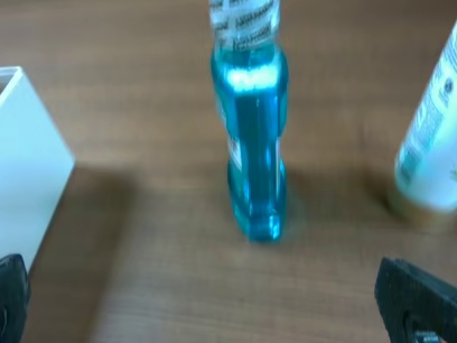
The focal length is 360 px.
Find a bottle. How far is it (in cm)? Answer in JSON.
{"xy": [249, 62], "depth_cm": 16.3}
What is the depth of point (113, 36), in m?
0.498
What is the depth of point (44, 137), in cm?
27.6
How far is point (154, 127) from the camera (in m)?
0.353
